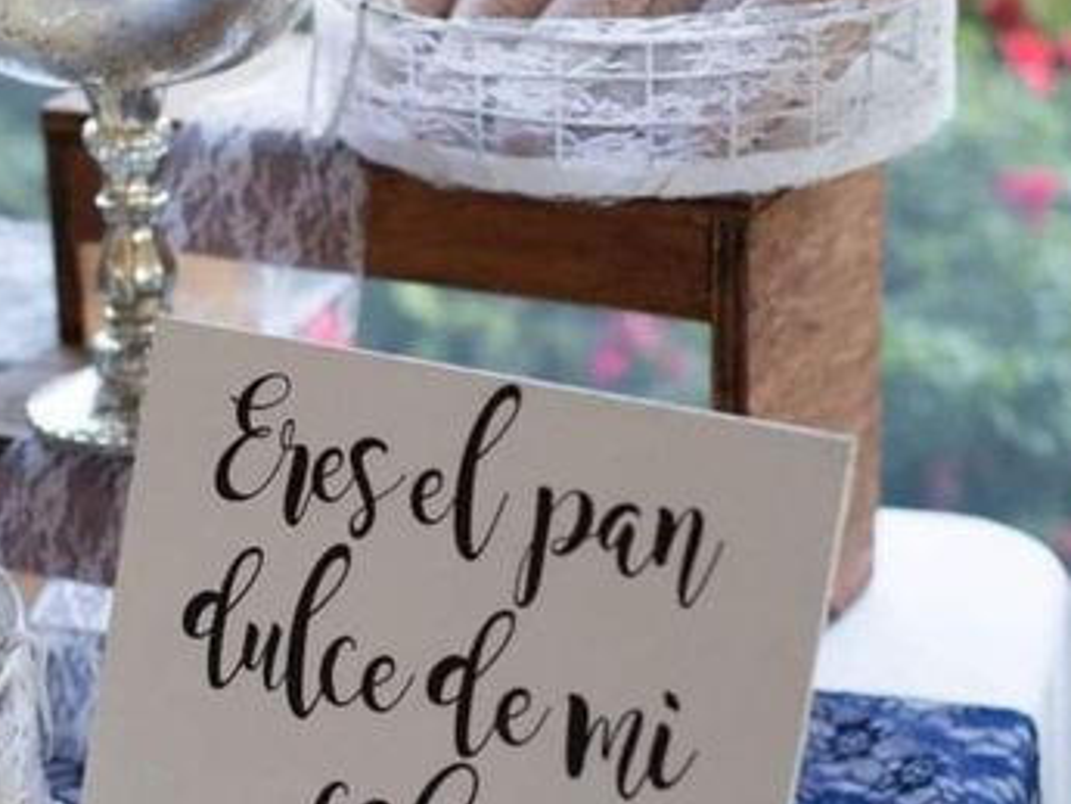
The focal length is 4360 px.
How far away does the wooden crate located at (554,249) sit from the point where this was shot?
6.9 feet
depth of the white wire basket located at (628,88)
6.7 feet
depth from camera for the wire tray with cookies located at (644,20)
6.7 feet
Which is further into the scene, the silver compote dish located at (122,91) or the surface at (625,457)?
the silver compote dish located at (122,91)
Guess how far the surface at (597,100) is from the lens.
6.7 feet
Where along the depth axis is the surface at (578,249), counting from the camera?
6.9 feet
